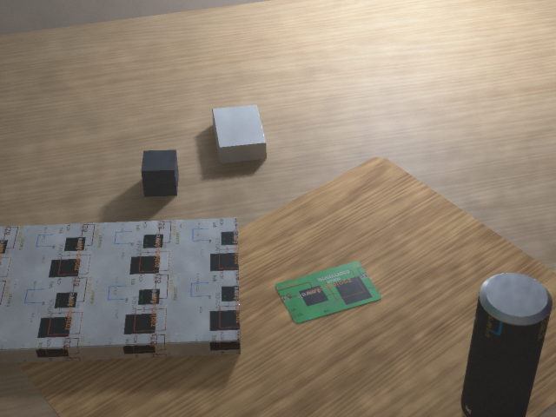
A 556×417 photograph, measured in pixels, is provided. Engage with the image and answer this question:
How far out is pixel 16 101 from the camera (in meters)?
1.167

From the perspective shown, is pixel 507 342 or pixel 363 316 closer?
pixel 507 342

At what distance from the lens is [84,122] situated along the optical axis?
1.134m

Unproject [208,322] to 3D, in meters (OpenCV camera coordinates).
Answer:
(-0.061, 0.100, 0.873)

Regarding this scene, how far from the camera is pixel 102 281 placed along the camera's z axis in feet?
2.999

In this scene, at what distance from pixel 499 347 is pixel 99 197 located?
1.544 ft

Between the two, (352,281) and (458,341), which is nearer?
(458,341)

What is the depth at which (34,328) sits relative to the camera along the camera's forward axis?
87.0 cm

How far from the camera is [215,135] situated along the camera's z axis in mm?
1092

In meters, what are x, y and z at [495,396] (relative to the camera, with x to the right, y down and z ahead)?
(0.168, 0.145, 0.770)

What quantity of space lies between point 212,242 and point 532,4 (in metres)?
0.627

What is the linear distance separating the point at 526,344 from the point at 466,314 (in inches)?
6.71

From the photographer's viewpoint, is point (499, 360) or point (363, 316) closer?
point (499, 360)

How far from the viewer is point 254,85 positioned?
1187 millimetres

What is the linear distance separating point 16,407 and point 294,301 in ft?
0.852

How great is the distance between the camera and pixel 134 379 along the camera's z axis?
0.848m

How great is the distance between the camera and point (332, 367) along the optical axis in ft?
2.809
